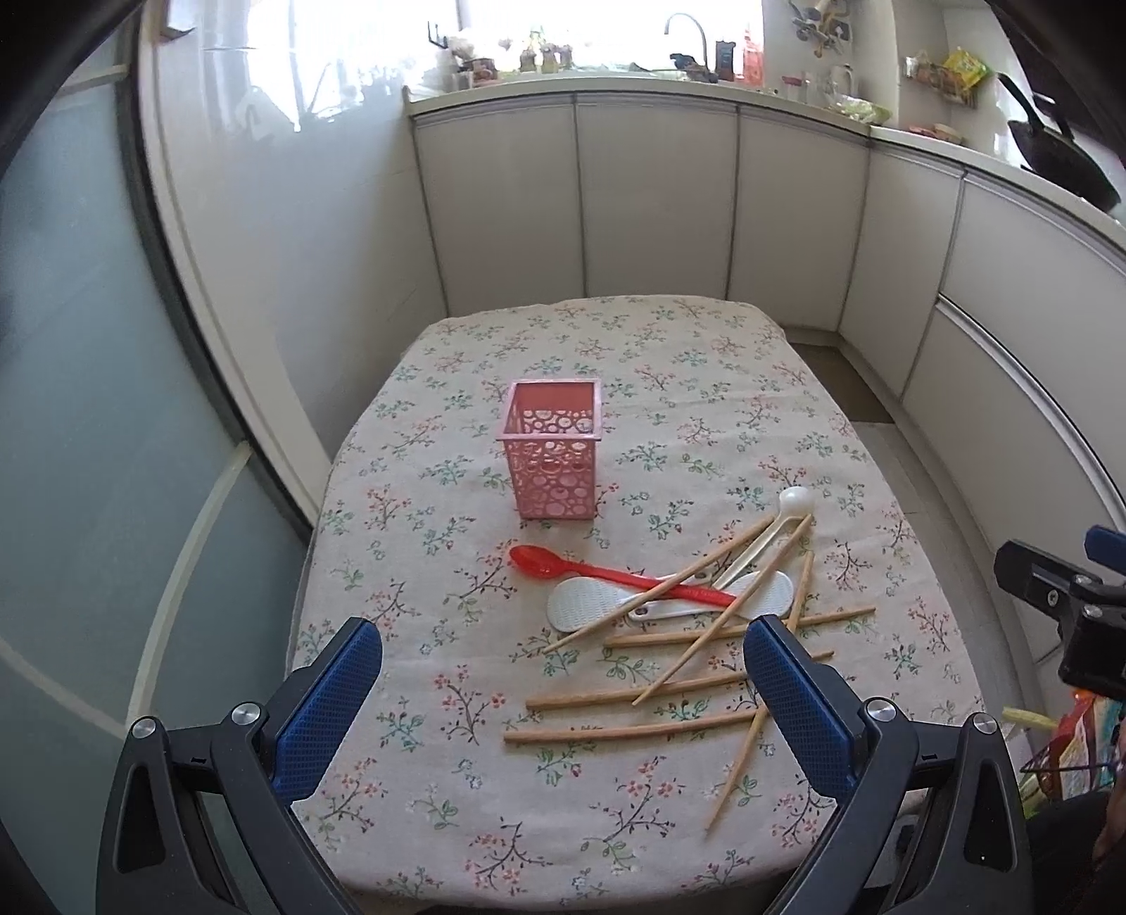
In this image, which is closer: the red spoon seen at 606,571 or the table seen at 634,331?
The red spoon
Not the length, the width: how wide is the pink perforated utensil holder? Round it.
7 cm
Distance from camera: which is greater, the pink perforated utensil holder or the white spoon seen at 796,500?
The white spoon
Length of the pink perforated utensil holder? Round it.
12 cm
